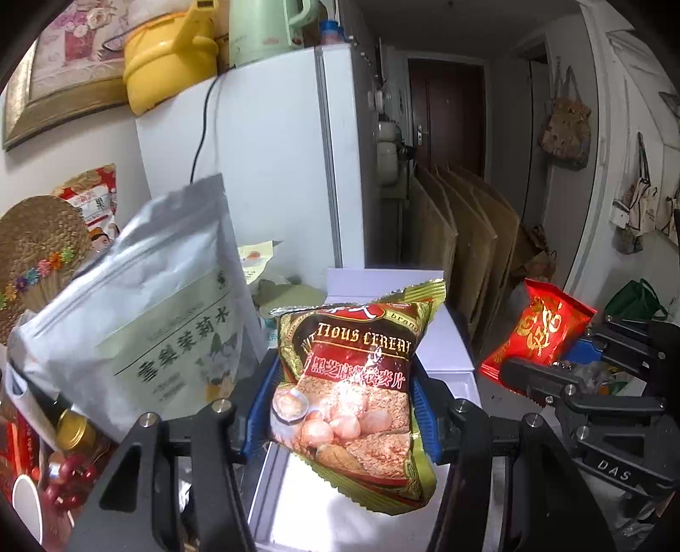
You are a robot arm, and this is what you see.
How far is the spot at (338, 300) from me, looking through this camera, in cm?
49.2
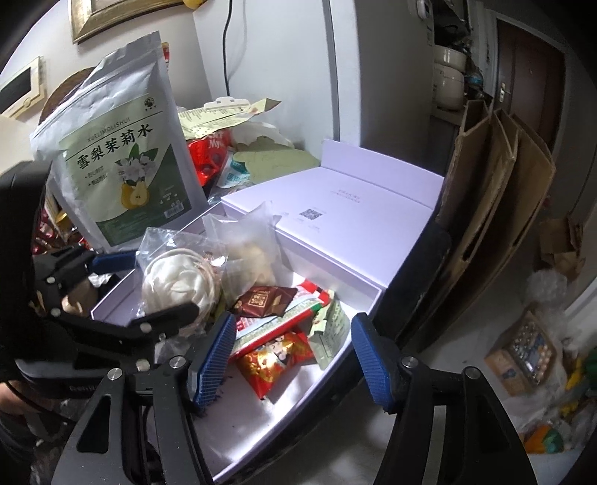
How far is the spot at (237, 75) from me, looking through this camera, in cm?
41.4
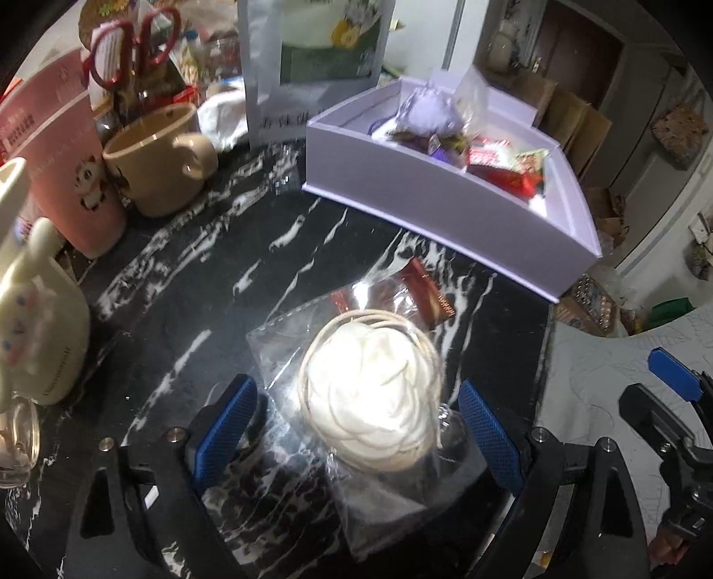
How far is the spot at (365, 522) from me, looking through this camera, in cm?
9.9
